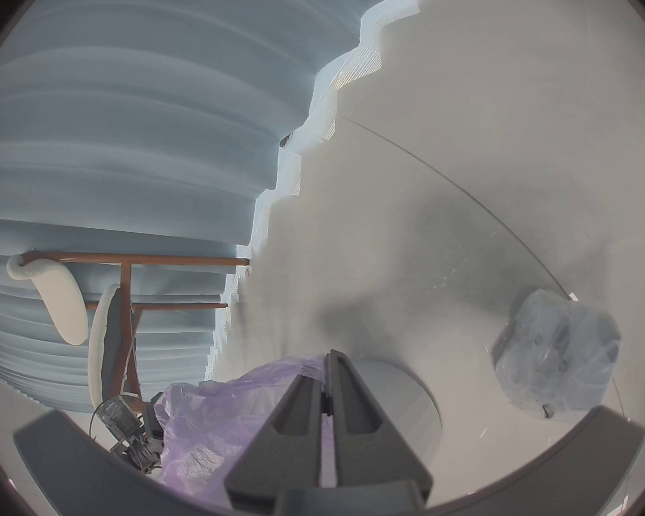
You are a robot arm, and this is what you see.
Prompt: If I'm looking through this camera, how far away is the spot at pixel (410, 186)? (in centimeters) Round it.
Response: 22 centimeters

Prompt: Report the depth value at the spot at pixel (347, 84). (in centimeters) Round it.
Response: 31 centimeters

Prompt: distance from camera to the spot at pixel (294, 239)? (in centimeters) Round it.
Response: 42 centimeters

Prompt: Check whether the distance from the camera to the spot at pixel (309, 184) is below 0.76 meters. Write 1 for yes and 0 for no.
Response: 1

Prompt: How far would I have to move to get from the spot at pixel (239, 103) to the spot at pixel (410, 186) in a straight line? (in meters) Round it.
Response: 0.37 meters

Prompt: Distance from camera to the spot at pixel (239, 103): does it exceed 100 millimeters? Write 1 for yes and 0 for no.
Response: 1

